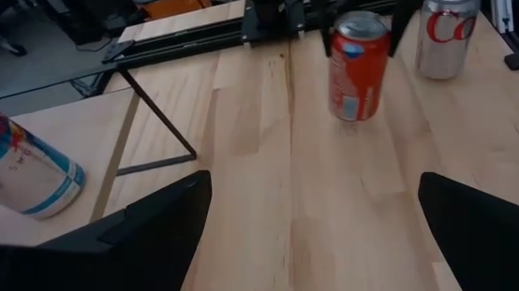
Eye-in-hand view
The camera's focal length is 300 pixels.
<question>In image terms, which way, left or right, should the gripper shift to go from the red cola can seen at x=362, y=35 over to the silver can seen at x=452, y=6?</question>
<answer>Right</answer>
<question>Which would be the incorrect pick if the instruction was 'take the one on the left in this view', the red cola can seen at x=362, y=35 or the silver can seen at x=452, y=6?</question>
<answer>The silver can</answer>
